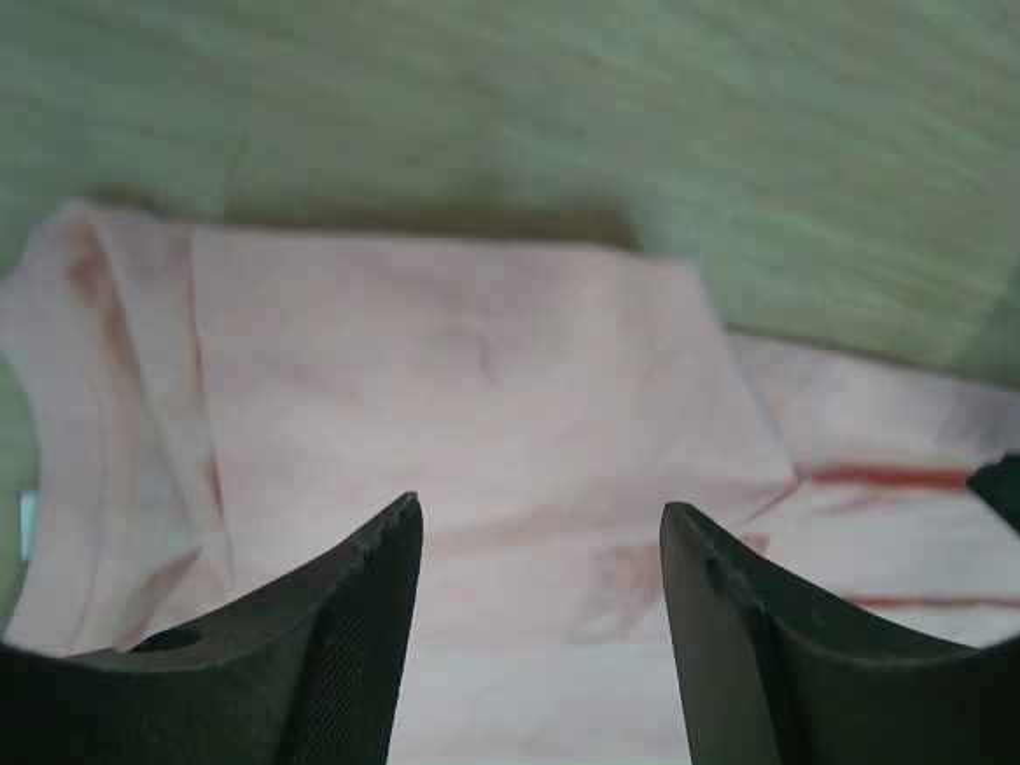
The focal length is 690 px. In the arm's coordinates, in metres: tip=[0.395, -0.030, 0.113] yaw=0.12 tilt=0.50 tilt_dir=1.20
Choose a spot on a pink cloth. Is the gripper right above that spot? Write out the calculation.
Pink cloth: at (242, 389)
Going straight down, the gripper lands at: (486, 378)
Gap right in the picture ≈ -0.071 m
Gap up in the picture ≈ 0.006 m
Picture right, in the arm's axes = (cos(yaw), sin(yaw)) = (cos(0.12), sin(0.12)) = (0.993, 0.120)
Picture up, in the arm's axes = (-sin(yaw), cos(yaw)) = (-0.120, 0.993)
Move = gap right * picture right + gap up * picture up = -0.071 * (0.993, 0.120) + 0.006 * (-0.120, 0.993) = (-0.071, -0.003) m
Target = tip + move = (0.395, -0.030) + (-0.071, -0.003) = (0.324, -0.033) m
Distance to move = sqrt((-0.071)^2 + (-0.003)^2) = 0.071 m
Lined up (within 0.02 m)? 0.071 >= 0.02, so no
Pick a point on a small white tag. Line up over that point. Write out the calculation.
Small white tag: at (28, 499)
Going straight down, the gripper lands at: (486, 378)
Gap right in the picture ≈ -0.144 m
Gap up in the picture ≈ -0.033 m
Picture right, in the arm's axes = (cos(yaw), sin(yaw)) = (cos(0.12), sin(0.12)) = (0.993, 0.120)
Picture up, in the arm's axes = (-sin(yaw), cos(yaw)) = (-0.120, 0.993)
Move = gap right * picture right + gap up * picture up = -0.144 * (0.993, 0.120) + (-0.033) * (-0.120, 0.993) = (-0.139, -0.050) m
Target = tip + move = (0.395, -0.030) + (-0.139, -0.050) = (0.256, -0.080) m
Distance to move = sqrt((-0.139)^2 + (-0.050)^2) = 0.148 m
Already lined up (within 0.02 m)? 0.148 >= 0.02, so no
